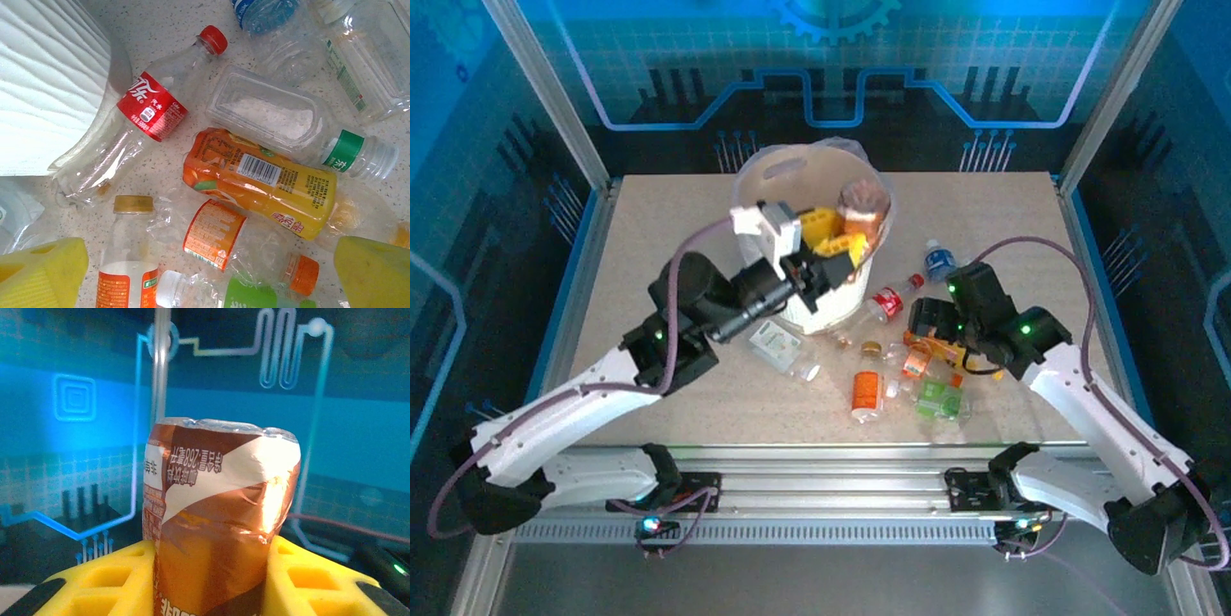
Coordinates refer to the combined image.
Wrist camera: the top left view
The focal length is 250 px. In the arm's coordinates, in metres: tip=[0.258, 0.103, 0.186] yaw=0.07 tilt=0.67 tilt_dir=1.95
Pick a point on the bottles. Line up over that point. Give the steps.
Bottles: at (255, 183)
Where the gripper would land: (244, 221)
Gap right in the picture ≈ 0.012 m
Gap up in the picture ≈ 0.031 m
Picture right, in the arm's axes = (cos(yaw), sin(yaw)) = (cos(0.07), sin(0.07)) = (0.998, 0.070)
Picture up, in the arm's axes = (-sin(yaw), cos(yaw)) = (-0.070, 0.998)
Move = gap right × picture right + gap up × picture up = 0.012 × (0.998, 0.070) + 0.031 × (-0.070, 0.998) = (0.010, 0.032) m
New position = tip + move = (0.258, 0.103) + (0.010, 0.032) = (0.268, 0.135) m
Length of the move = √(0.010² + 0.032²) = 0.034 m
Already lined up (within 0.02 m)? 0.034 ≥ 0.02, so no
